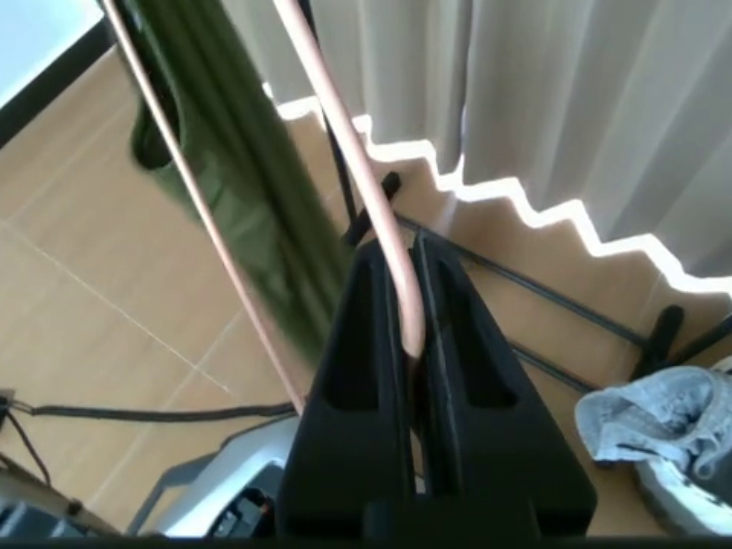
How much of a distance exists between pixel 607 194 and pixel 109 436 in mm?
1268

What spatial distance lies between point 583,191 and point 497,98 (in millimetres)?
292

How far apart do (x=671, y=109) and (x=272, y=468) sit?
2.918 ft

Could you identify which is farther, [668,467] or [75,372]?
[75,372]

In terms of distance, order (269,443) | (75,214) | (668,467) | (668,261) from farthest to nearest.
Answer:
(75,214) → (668,261) → (269,443) → (668,467)

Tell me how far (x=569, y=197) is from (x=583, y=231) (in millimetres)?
91

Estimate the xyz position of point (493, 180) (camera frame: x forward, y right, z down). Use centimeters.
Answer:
(119.3, 30.5, -22.2)

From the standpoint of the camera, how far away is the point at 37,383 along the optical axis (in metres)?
1.271

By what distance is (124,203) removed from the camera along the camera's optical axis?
1419 mm

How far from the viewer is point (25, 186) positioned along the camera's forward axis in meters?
1.505

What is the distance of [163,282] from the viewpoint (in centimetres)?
131.0

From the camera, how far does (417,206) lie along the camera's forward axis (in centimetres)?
123.6

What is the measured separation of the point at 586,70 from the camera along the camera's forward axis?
801mm

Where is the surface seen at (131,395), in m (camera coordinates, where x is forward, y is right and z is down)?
(1.227, -0.576, 0.300)

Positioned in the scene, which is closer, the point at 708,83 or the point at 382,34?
the point at 708,83

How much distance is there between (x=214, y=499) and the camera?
0.882 meters

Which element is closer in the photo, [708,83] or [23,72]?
[708,83]

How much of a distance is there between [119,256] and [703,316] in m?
1.416

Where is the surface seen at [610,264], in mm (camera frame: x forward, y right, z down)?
(1091, 537, -21)

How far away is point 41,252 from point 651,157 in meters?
1.530

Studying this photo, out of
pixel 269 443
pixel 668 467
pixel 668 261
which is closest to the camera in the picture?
pixel 668 467

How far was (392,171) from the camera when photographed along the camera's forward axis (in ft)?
4.222

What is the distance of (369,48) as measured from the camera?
1.029 meters
